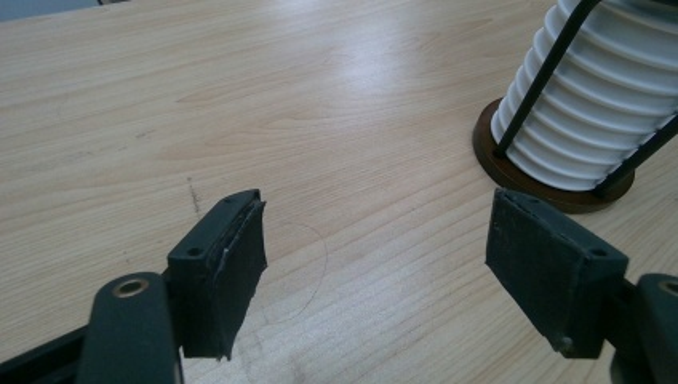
Give me the range from the camera to the spot at (392,224). I need it in cm. Roughly is fine. Write numbers in words.
Answer:
Twenty-one centimetres.
Which one is closer up, the spot at (410,152) or the spot at (554,360)?
Answer:
The spot at (554,360).
Which is the far one, the spot at (363,319) or the spot at (250,256)?
Answer:
The spot at (363,319).
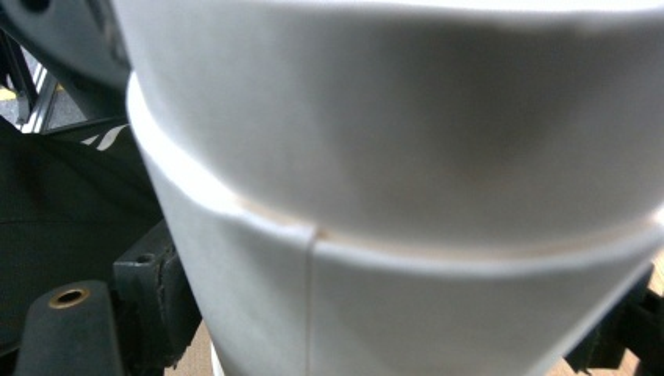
Give me the range from the camera to the spot at (104,118). I need it in cm. Roughly is fine. Write numbers in words.
Answer:
Forty-one centimetres.
Which one is closer up, the spot at (158,307) or the spot at (91,96)?
Answer:
The spot at (158,307).
Which is the far one, the spot at (401,353) or the spot at (536,63)?
Answer:
The spot at (401,353).
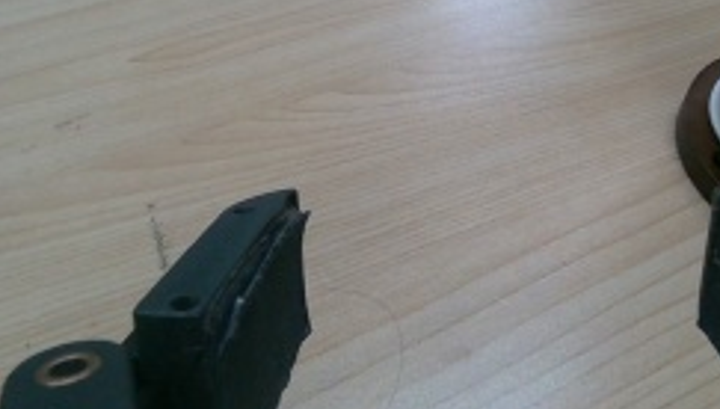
Give me the range from the camera to the spot at (131,253). I need it in cm. Roughly is fine. Write numbers in words.
Answer:
Twenty-three centimetres.
Which one is closer up, the spot at (117,241) or the spot at (146,357)?
Answer:
The spot at (146,357).
Which is the far one, the spot at (300,155) or the spot at (511,283)?
Answer:
The spot at (300,155).
